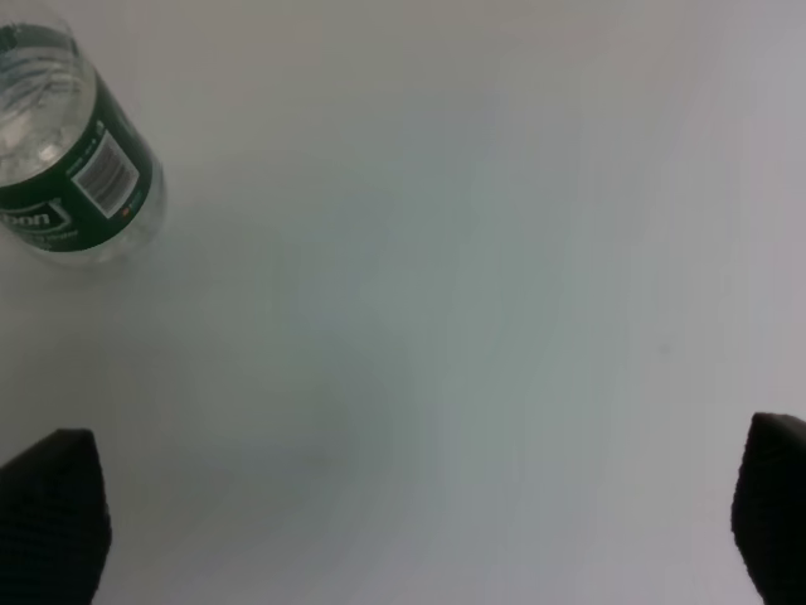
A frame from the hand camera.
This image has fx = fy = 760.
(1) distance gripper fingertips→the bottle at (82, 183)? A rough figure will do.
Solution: 7in, roughly.
